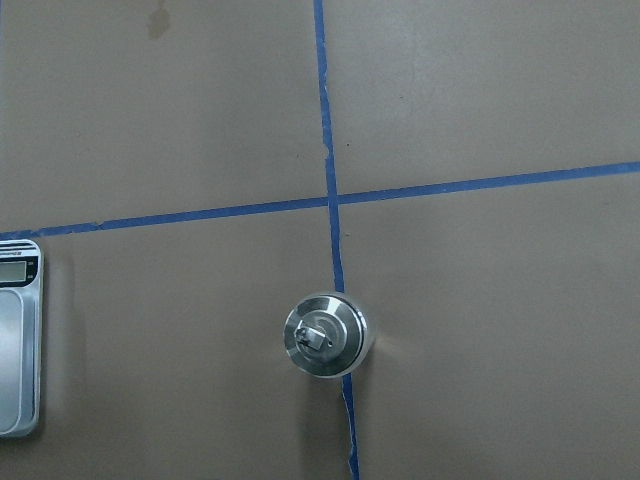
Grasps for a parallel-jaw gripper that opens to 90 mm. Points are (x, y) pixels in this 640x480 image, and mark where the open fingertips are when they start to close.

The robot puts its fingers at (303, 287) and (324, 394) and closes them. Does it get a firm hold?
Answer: Yes

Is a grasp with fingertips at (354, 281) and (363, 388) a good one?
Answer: No

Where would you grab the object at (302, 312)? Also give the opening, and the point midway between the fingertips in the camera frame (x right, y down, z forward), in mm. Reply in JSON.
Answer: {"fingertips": [[308, 394], [323, 283]], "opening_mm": 70, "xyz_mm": [-3, 64, 294]}

